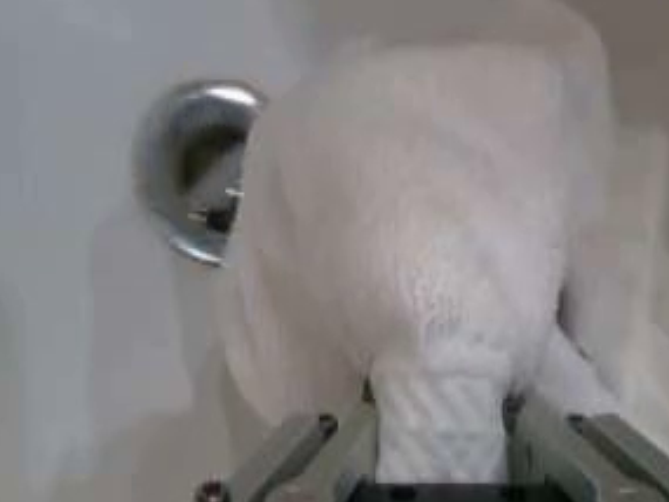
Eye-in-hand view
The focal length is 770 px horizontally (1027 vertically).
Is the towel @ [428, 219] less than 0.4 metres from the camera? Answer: yes
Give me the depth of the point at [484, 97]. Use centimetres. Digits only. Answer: 19.5
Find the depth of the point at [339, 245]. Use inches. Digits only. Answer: 7.4
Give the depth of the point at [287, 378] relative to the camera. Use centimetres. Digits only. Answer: 20.6
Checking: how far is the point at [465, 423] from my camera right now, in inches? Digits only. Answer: 6.6
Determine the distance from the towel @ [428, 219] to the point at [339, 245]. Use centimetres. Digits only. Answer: 2.3
